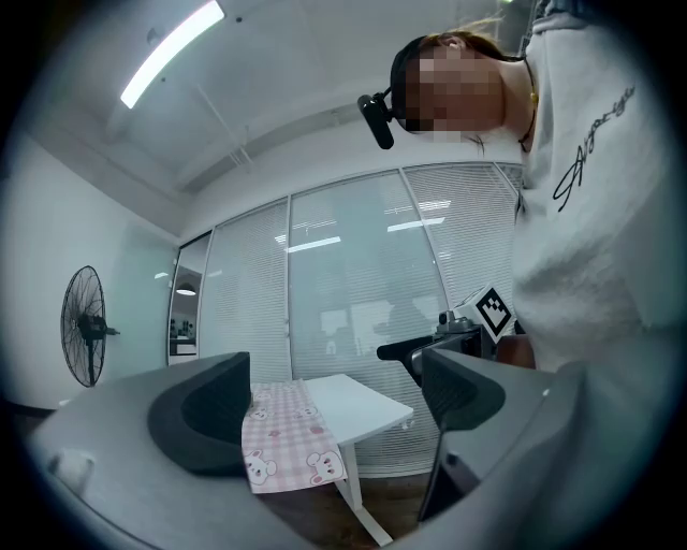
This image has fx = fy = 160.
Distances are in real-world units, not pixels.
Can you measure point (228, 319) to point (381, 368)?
53.4 in
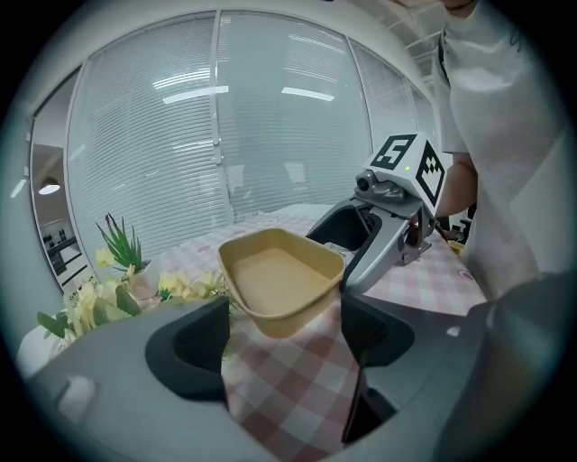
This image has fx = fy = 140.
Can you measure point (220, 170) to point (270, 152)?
10.9 in
